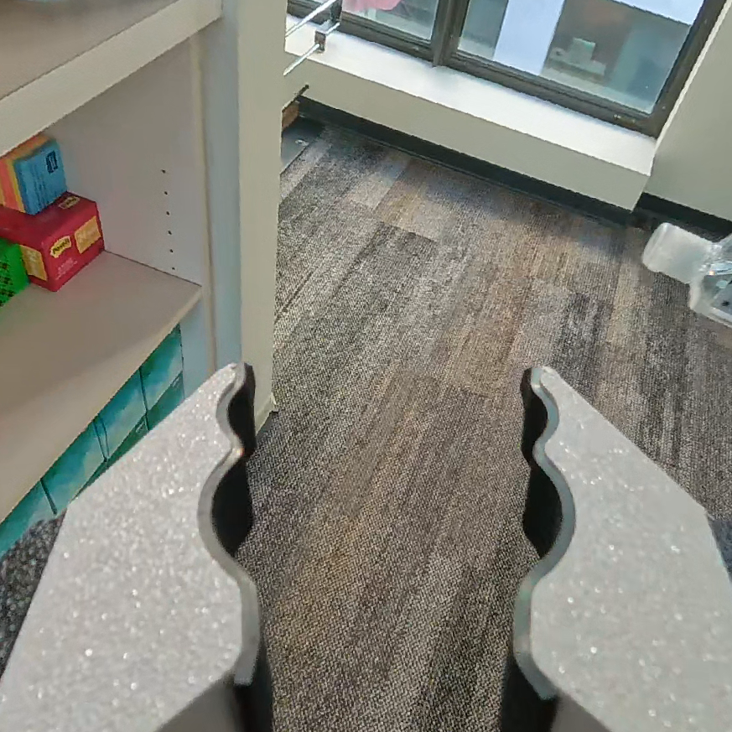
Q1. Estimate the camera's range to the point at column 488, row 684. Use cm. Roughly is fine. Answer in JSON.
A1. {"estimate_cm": 112}

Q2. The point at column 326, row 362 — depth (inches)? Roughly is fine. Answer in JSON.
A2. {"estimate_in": 64}

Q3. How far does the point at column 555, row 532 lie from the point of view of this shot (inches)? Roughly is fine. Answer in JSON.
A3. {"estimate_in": 4}

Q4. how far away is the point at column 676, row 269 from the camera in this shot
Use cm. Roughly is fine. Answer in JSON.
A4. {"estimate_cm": 27}

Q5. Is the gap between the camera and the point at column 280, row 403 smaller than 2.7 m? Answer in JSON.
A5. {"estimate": true}

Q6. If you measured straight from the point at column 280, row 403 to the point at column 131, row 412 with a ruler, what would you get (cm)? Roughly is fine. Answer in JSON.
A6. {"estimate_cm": 46}

